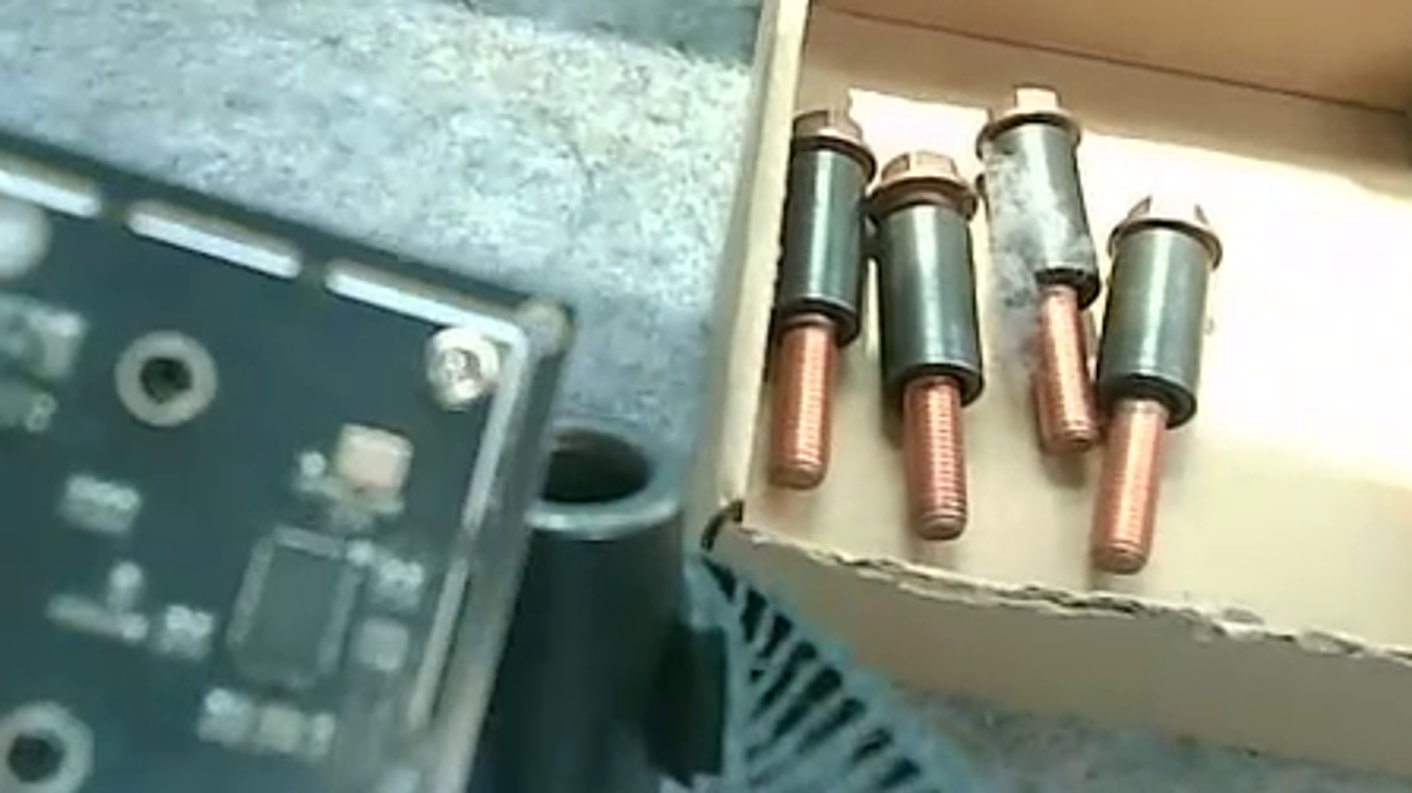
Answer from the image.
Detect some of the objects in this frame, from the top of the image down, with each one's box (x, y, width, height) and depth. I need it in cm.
- copper bolt with black sleeve: [976, 88, 126, 367]; 26.7 cm
- copper bolt with black sleeve: [768, 111, 107, 379]; 24.9 cm
- copper bolt with black sleeve: [869, 152, 117, 388]; 26.3 cm
- copper bolt with black sleeve: [1090, 199, 132, 376]; 26.2 cm

